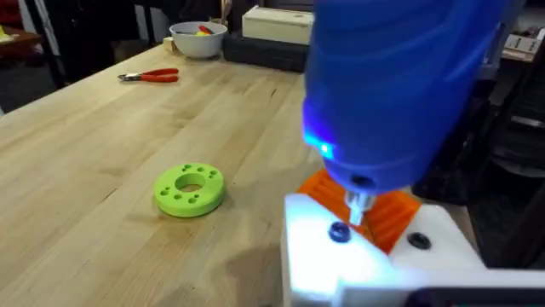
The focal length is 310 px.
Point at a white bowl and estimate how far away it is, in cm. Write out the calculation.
Location: (199, 47)
Opposite edges: (174, 40), (221, 40)
Apparent span = 221 - 174 = 47 px
True span ≈ 12.2 cm
Depth = focal length · true span / apparent span = 310 · 12.2 / 47 = 80.5 cm
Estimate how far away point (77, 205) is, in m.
0.384
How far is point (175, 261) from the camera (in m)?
0.325
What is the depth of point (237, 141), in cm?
52.0
